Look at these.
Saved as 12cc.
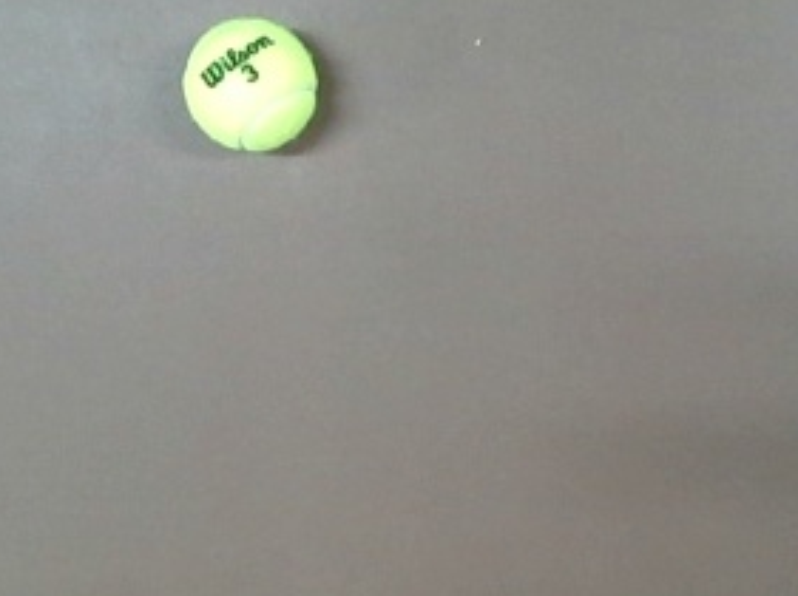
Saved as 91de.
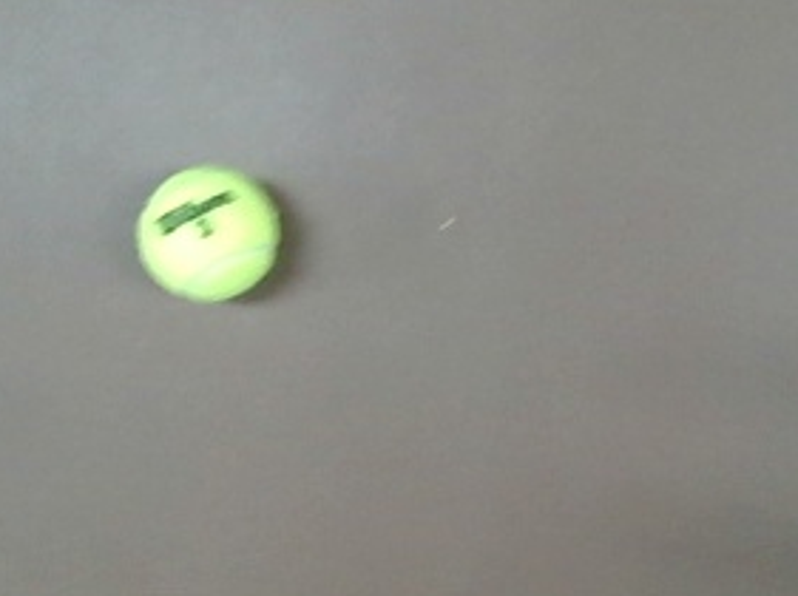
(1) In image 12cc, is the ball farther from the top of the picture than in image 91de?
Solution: no
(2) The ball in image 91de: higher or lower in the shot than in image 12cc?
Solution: lower
